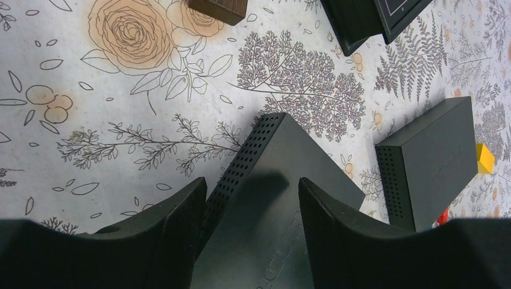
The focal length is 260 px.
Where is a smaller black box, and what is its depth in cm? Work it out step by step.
Position in the image: (426, 156)
Endpoints: (422, 115), (434, 221)
Span in pixels = √((434 - 422)² + (221 - 115)²) = 107 px
True span ≈ 11.1 cm
Distance from the camera = focal length · true span / span in pixels = 260 · 11.1 / 107 = 27.0 cm
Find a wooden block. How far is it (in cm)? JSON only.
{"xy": [485, 156], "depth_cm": 33.5}
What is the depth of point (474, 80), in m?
0.37
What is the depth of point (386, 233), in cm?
6.8
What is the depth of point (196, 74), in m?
0.15
